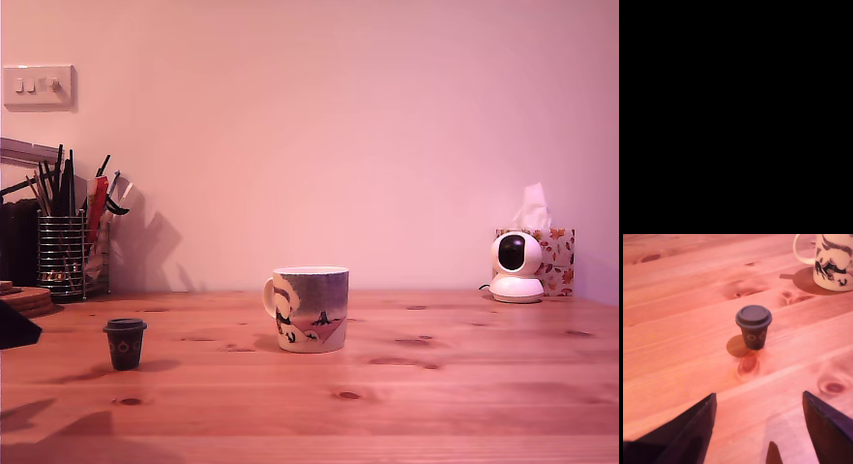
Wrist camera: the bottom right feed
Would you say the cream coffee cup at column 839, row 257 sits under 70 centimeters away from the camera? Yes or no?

Yes.

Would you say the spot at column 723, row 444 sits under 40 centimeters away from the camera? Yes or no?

Yes.

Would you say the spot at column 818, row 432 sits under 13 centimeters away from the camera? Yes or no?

Yes.

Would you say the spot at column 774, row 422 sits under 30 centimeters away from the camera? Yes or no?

Yes.

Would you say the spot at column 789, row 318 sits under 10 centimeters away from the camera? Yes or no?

No.

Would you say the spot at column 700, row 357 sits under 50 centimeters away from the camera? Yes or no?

Yes.

